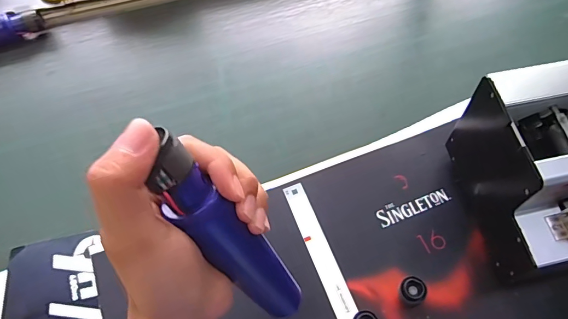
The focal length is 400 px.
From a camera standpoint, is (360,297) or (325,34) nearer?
(360,297)

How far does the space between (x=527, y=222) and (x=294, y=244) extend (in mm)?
245

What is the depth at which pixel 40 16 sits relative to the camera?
0.66 meters

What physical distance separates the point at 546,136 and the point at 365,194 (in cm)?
21.0

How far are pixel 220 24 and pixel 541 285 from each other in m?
0.58

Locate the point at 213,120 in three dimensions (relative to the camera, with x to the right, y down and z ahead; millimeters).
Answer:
(-93, -52, 556)

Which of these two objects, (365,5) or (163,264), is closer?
(163,264)

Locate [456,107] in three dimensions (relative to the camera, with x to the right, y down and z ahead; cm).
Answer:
(20.1, -6.0, 44.1)

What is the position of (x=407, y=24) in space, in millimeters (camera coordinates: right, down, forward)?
(209, -227, 654)

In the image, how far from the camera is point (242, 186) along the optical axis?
0.23 meters

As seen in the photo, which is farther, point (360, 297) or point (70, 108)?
point (70, 108)

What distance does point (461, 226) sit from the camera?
446mm

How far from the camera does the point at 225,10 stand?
2.183ft

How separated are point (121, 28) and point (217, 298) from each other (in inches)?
22.01

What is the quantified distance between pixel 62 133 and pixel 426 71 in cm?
53.0

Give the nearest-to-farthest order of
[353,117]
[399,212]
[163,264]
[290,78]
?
[163,264] → [399,212] → [353,117] → [290,78]

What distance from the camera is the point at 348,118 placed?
21.16 inches

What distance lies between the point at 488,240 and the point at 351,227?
0.16 metres

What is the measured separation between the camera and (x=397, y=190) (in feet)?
1.57

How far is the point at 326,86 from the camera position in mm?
580

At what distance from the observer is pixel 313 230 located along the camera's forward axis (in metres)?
0.46

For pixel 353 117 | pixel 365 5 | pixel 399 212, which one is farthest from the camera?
pixel 365 5

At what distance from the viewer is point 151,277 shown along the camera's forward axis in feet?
0.65
